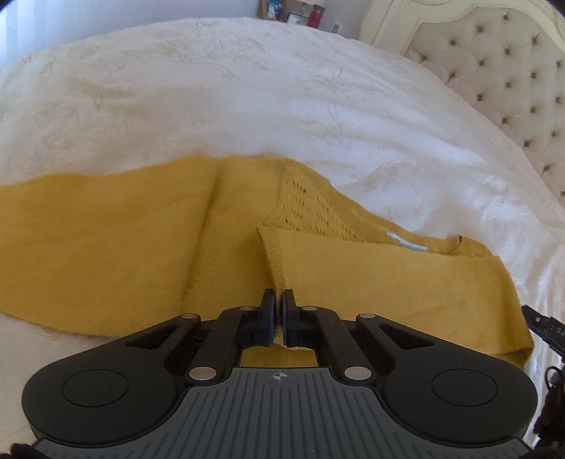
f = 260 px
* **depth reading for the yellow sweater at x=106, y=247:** 14.8 cm
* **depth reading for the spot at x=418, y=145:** 36.6 cm
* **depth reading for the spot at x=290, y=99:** 31.6 cm
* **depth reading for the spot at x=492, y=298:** 23.9 cm
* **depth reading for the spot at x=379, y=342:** 7.4 cm
